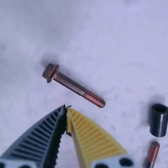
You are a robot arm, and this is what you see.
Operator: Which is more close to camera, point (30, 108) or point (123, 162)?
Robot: Point (123, 162).
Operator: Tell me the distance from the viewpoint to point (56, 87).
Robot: Roughly 17.2 centimetres.
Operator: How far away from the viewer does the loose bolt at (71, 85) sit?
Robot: Roughly 16.2 centimetres.
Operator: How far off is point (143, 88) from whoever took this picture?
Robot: Roughly 17.8 centimetres.
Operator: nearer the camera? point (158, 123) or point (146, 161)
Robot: Point (158, 123).
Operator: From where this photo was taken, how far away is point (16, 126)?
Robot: Roughly 19.1 centimetres.
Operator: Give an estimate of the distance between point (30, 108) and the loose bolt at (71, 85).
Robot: Roughly 5.9 centimetres.
